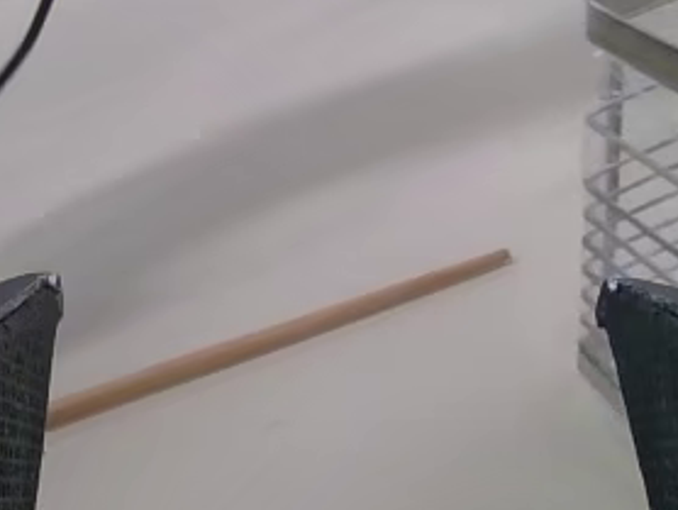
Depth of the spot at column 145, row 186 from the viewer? approximately 437 mm
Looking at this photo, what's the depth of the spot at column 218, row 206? approximately 421 mm
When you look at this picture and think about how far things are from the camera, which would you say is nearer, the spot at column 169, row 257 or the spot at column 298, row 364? the spot at column 298, row 364
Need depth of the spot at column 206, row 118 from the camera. approximately 473 mm
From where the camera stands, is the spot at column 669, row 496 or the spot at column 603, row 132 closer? the spot at column 669, row 496
